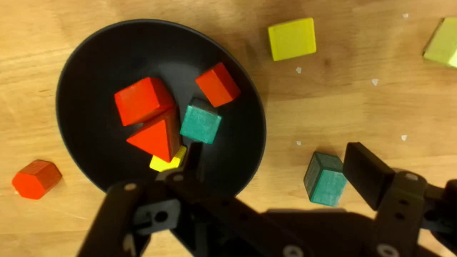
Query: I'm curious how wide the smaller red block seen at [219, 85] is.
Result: 2.8 cm
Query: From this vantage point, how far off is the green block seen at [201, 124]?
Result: 24.7 cm
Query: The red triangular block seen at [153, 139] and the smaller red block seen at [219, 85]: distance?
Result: 7.9 cm
